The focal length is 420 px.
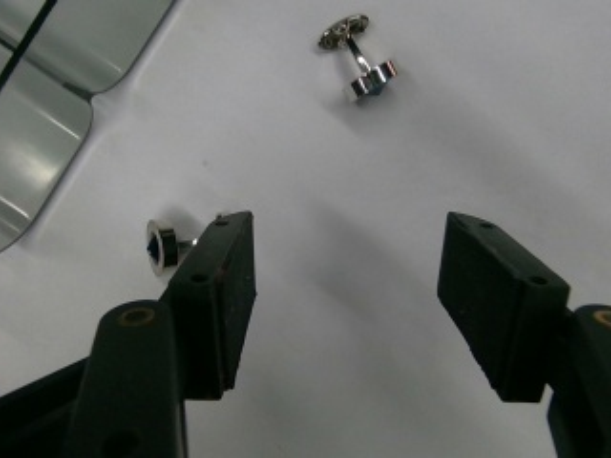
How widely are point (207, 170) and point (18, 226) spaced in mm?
66

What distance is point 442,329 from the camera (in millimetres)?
140

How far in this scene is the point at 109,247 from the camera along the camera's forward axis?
0.456 feet

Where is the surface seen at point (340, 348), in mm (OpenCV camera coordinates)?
(12, 41, 141)

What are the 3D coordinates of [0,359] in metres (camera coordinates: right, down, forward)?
(-0.104, 0.045, 0.142)

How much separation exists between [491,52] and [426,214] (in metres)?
0.057

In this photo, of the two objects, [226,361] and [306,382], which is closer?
[226,361]

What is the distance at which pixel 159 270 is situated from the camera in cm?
12.9

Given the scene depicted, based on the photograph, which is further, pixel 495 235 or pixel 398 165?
pixel 398 165

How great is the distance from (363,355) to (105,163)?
0.108 metres

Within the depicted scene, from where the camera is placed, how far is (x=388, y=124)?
135 millimetres

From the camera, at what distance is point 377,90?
13.2 cm

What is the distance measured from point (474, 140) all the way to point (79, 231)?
135 mm

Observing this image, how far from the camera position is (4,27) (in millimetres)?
134

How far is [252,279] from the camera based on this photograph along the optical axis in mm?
111

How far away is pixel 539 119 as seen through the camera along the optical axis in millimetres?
135

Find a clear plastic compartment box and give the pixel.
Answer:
(12, 144)
